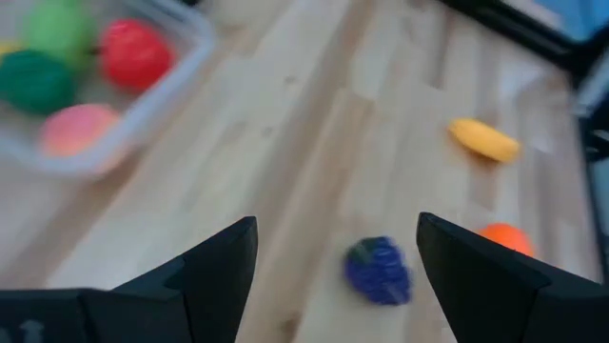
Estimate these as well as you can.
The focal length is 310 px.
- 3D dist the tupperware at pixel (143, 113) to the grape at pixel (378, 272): 20.5 cm.
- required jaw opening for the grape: 5.1 cm.
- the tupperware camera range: 21.3 cm.
